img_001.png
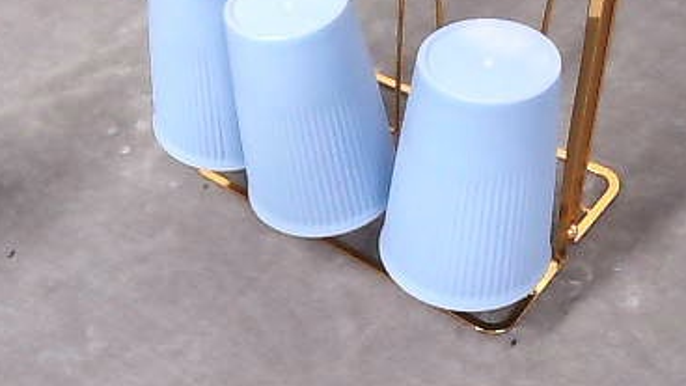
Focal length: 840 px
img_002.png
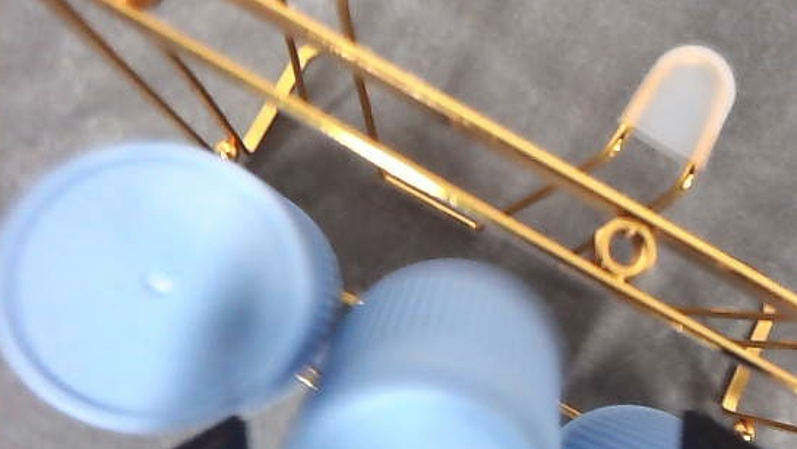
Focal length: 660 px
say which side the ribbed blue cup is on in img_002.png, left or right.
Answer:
left
